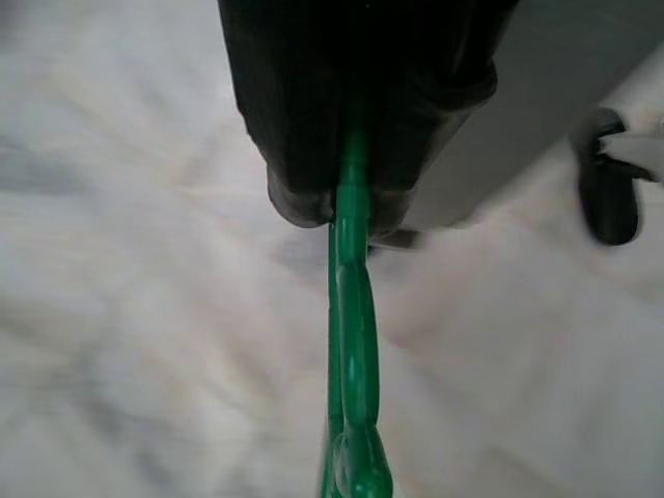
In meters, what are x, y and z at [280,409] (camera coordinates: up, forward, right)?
(-0.219, 0.586, -0.075)

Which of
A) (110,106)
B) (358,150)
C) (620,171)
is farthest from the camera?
(110,106)

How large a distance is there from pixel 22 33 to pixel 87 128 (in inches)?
9.58

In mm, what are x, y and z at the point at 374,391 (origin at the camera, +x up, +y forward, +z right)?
(-21, 64, 6)

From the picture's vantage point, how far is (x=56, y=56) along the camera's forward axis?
0.80 metres

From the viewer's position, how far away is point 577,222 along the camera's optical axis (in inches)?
23.02

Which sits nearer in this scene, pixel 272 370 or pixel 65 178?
pixel 272 370

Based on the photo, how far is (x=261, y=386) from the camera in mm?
590

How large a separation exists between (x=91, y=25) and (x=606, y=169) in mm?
933

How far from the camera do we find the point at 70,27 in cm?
80.5

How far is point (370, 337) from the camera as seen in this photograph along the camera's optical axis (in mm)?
65

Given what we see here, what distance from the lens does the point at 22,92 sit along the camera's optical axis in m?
0.80

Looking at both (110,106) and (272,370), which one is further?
(110,106)

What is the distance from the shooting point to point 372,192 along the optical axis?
0.07 meters

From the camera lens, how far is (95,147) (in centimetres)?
78.1

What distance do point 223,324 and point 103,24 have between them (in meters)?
0.65

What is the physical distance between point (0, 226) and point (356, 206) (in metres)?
0.97
